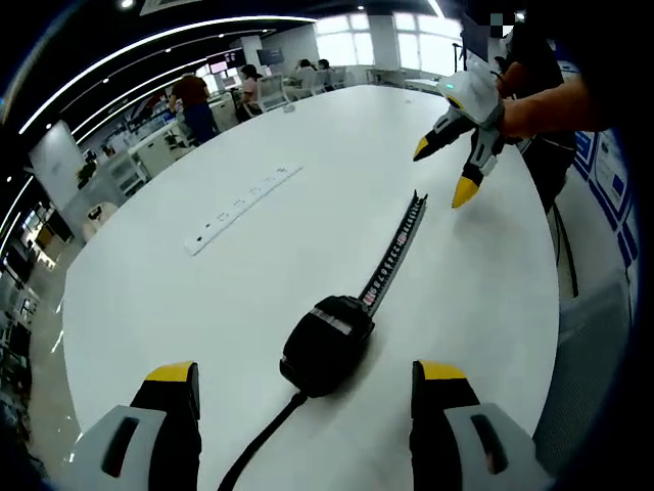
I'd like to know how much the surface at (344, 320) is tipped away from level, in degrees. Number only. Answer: 27
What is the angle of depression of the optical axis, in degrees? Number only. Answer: 52
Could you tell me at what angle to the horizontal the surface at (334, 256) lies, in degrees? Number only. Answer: 0
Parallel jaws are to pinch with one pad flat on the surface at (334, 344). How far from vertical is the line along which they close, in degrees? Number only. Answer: 10
